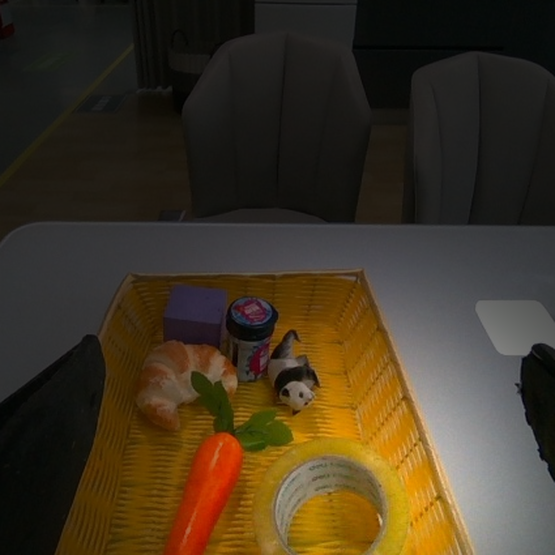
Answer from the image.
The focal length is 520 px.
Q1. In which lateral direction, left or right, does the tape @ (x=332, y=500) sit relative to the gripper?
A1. right

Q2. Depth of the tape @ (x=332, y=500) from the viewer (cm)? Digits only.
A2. 42.7

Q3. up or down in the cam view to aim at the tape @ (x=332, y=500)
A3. down

